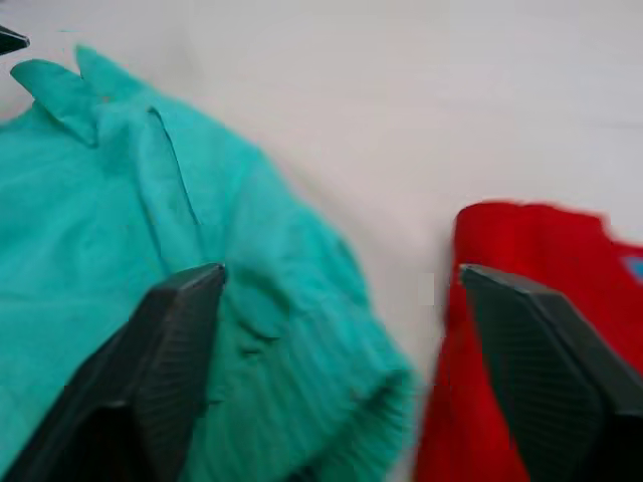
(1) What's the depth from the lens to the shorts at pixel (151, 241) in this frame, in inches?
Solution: Around 6.2 inches.
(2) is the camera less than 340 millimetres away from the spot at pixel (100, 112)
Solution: Yes.
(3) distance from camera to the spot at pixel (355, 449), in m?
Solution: Its depth is about 0.089 metres.
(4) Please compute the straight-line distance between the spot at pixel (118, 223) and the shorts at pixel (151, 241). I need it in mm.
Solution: 25 millimetres
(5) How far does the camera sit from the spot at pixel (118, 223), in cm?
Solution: 17.1 centimetres or so.
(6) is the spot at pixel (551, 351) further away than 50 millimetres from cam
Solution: Yes.
